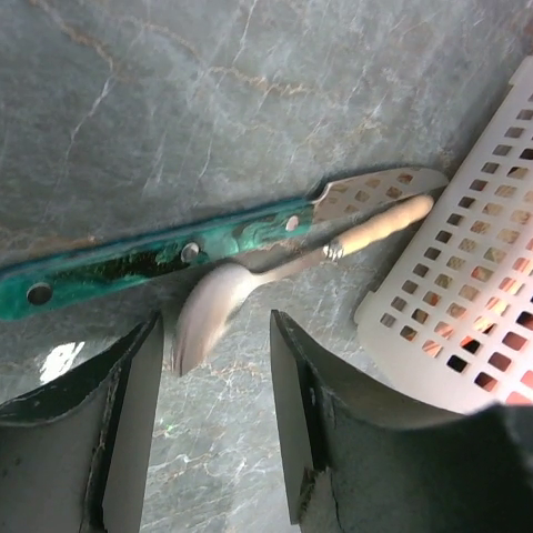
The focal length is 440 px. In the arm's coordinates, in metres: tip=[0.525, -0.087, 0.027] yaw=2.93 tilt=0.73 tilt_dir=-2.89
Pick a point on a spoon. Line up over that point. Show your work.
Spoon: pixel (212, 318)
Where the gripper would land: (208, 317)
Offset right in the image ≈ 0.002 m
Offset up in the image ≈ -0.002 m
Image right, in the arm's axes = (cos(yaw), sin(yaw)) = (cos(2.93), sin(2.93)) = (-0.978, 0.210)
Image up, in the arm's axes = (-sin(yaw), cos(yaw)) = (-0.210, -0.978)
Move = offset right × image right + offset up × image up = 0.002 × (-0.978, 0.210) + (-0.002) × (-0.210, -0.978) = (-0.002, 0.002) m
New position = tip + move = (0.525, -0.087) + (-0.002, 0.002) = (0.523, -0.085) m
Length of the move = √((-0.002)² + 0.002²) = 0.003 m
Lined up before moving (within 0.02 m)? 0.003 < 0.02, so yes
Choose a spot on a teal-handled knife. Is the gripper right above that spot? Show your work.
Teal-handled knife: pixel (147, 258)
Where the gripper would land: (208, 317)
Offset right in the image ≈ -0.018 m
Offset up in the image ≈ 0.029 m
Image right, in the arm's axes = (cos(yaw), sin(yaw)) = (cos(2.93), sin(2.93)) = (-0.978, 0.210)
Image up, in the arm's axes = (-sin(yaw), cos(yaw)) = (-0.210, -0.978)
Move = offset right × image right + offset up × image up = -0.018 × (-0.978, 0.210) + 0.029 × (-0.210, -0.978) = (0.012, -0.032) m
New position = tip + move = (0.525, -0.087) + (0.012, -0.032) = (0.537, -0.119) m
Length of the move = √(0.012² + (-0.032)²) = 0.034 m
Lined up (within 0.02 m)? 0.034 ≥ 0.02, so no
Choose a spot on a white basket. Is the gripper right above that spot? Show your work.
White basket: pixel (480, 267)
Where the gripper would land: (208, 317)
Offset right in the image ≈ 0.131 m
Offset up in the image ≈ -0.014 m (as if seen from straight overhead; perspective puts the point's pixel above the landing spot)
Image right, in the arm's axes = (cos(yaw), sin(yaw)) = (cos(2.93), sin(2.93)) = (-0.978, 0.210)
Image up, in the arm's axes = (-sin(yaw), cos(yaw)) = (-0.210, -0.978)
Move = offset right × image right + offset up × image up = 0.131 × (-0.978, 0.210) + (-0.014) × (-0.210, -0.978) = (-0.125, 0.041) m
New position = tip + move = (0.525, -0.087) + (-0.125, 0.041) = (0.400, -0.046) m
Length of the move = √((-0.125)² + 0.041²) = 0.132 m
Lined up (within 0.02 m)? 0.132 ≥ 0.02, so no
